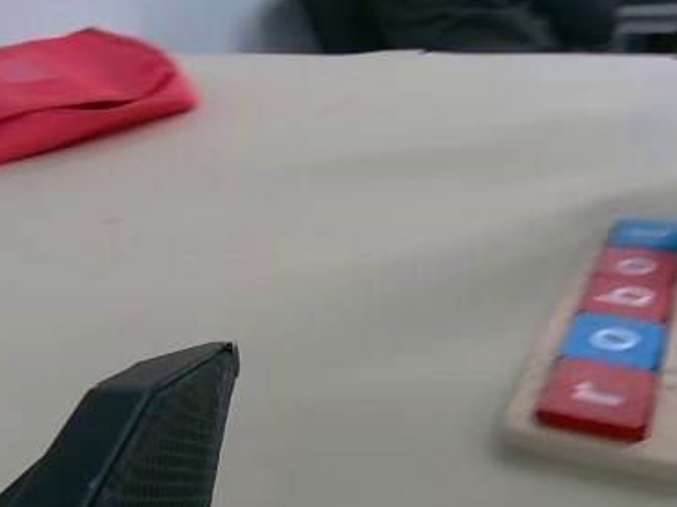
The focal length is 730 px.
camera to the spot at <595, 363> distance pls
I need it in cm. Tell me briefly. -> Estimated at 20.2 cm.
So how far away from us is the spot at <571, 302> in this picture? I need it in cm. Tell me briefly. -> About 24.6 cm from the camera.
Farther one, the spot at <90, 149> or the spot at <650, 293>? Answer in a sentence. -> The spot at <90, 149> lies farther out.
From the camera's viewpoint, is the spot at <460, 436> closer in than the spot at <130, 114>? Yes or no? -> yes
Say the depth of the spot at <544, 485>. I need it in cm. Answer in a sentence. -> I'd estimate 17.5 cm.
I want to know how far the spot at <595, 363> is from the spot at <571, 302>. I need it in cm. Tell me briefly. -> approx 4.7 cm
